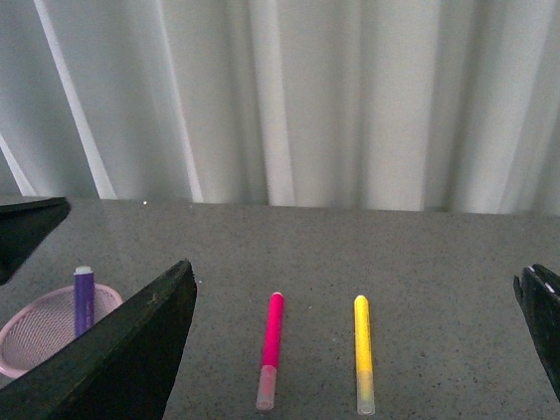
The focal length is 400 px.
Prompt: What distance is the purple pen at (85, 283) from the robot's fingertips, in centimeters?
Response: Close to 32.8 centimeters.

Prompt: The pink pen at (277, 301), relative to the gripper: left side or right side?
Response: Left, that's it.

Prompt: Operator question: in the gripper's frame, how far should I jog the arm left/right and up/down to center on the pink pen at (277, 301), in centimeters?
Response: Go 5.7 centimeters to the left and 27.6 centimeters down.

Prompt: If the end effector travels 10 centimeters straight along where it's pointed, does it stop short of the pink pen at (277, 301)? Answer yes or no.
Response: yes

